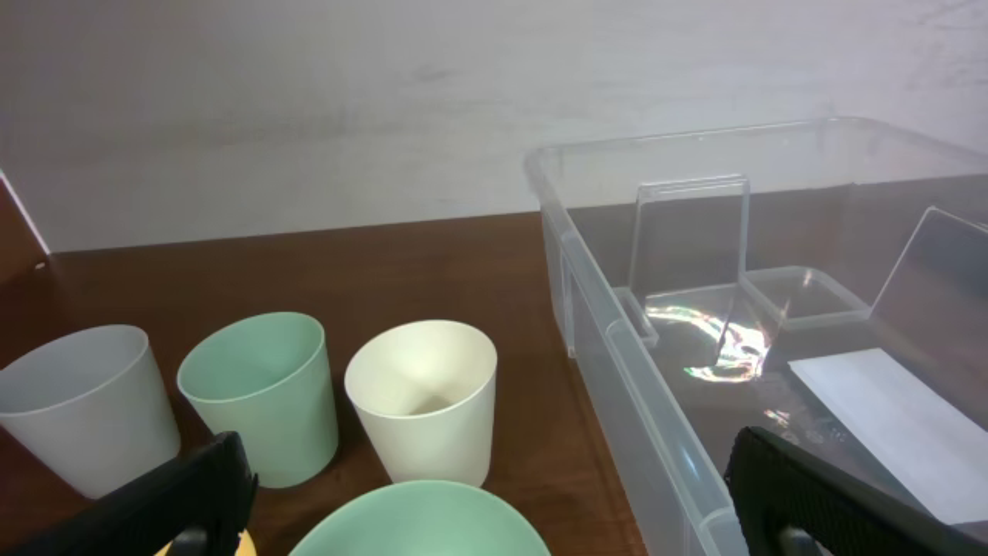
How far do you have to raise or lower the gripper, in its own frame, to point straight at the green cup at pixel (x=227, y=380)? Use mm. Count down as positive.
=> 116
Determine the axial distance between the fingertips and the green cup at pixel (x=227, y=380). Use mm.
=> 173
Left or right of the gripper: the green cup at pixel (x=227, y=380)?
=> left
